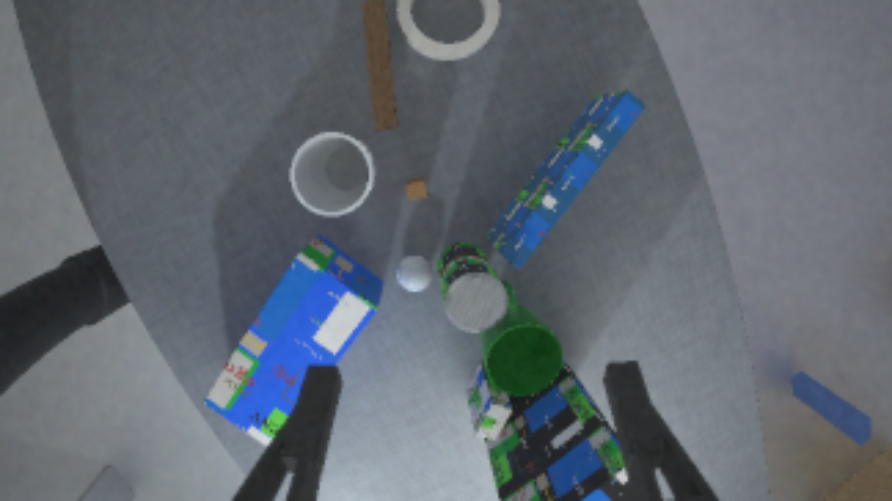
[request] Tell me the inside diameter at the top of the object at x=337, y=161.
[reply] 64 mm.
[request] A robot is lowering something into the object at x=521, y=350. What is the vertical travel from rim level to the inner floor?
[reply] 74 mm.
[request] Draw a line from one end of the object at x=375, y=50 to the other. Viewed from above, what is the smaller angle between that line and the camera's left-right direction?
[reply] 84°.
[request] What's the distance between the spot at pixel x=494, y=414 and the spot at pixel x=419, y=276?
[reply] 157 mm.
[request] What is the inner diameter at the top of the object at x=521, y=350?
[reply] 76 mm.
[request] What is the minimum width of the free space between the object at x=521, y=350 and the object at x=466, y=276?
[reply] 11 mm.
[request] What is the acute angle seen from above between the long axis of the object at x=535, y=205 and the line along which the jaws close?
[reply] 51°.
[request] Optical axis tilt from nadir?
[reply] 13°.
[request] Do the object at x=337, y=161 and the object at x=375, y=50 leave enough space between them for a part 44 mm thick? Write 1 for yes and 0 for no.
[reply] 0
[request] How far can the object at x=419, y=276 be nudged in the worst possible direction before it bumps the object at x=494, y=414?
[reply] 116 mm.
